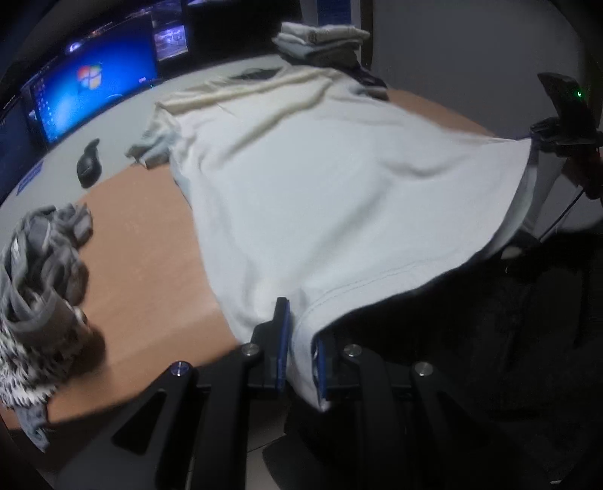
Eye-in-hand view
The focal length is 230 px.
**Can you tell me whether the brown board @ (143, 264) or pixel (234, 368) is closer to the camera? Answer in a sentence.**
Of the brown board @ (143, 264) and pixel (234, 368), the one in front from the camera's view is pixel (234, 368).

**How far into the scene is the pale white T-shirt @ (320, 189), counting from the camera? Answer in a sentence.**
The camera is separated from the pale white T-shirt @ (320, 189) by 21.9 centimeters.

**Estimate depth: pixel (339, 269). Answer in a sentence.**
Measured from the camera, pixel (339, 269) is 15.9 centimeters away.

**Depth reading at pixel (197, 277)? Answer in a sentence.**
The range from the camera to pixel (197, 277) is 17.0 centimeters.

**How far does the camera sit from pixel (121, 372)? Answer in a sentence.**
The scene depth at pixel (121, 372) is 11.8 centimeters.

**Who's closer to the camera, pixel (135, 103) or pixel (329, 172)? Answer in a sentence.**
Checking pixel (135, 103) against pixel (329, 172), the one with less depth is pixel (329, 172).

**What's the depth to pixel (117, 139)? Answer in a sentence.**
The distance from the camera to pixel (117, 139) is 34.7 centimeters.

